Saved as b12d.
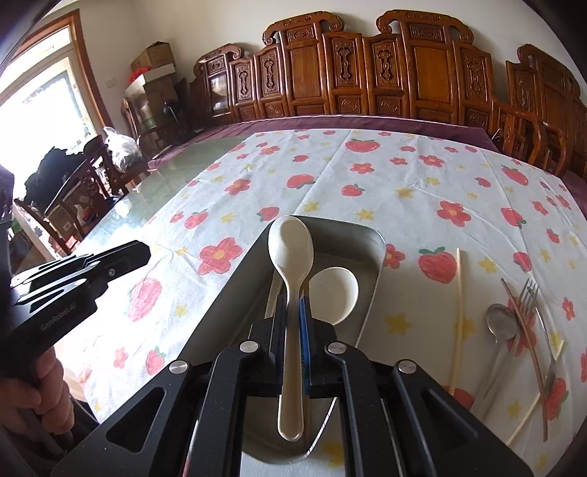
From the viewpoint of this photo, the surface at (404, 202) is 29.8 centimeters away.
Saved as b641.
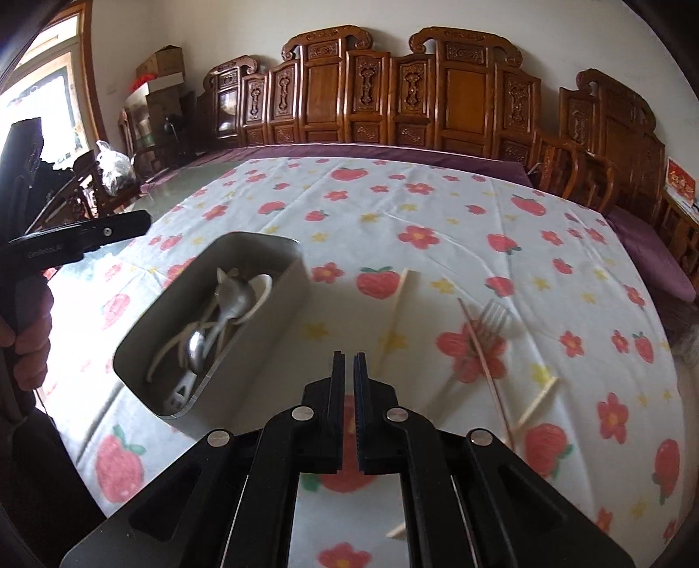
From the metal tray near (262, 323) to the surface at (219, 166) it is 78.5 centimeters.
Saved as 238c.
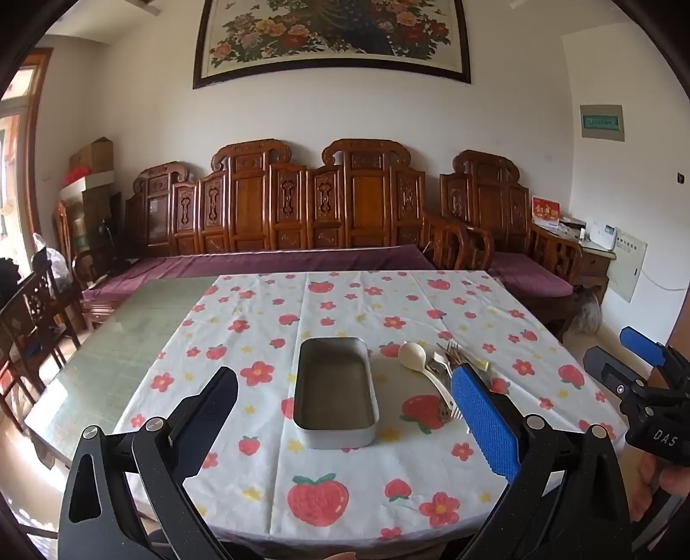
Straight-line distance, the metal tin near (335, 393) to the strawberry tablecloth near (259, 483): 20.8 centimeters.
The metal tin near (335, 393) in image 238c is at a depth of 44.2 centimeters.
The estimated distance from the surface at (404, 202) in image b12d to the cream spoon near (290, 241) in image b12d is 23.5 centimeters.
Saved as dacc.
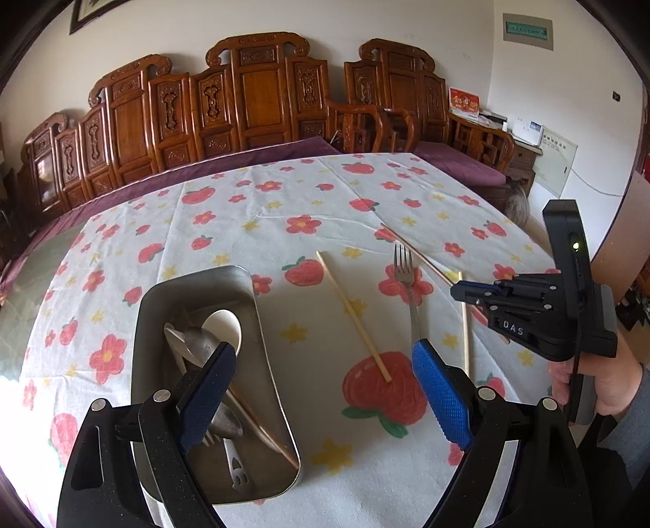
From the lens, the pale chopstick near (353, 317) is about 25.7 centimeters away.
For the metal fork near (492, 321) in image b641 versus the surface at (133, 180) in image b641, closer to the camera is the metal fork near (492, 321) in image b641.
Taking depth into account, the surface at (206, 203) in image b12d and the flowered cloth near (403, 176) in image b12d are 36.8 centimeters apart.
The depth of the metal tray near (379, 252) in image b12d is 19.3 centimeters.
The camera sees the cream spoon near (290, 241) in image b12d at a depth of 14.2 centimeters.
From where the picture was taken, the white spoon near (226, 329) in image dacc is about 21.8 centimeters away.
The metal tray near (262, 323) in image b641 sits 21.0 centimeters from the camera.
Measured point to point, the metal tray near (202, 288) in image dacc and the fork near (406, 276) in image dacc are 23.8 centimeters apart.
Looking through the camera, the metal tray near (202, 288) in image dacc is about 24.0 centimeters away.
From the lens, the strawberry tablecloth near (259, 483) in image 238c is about 28.1 centimeters away.
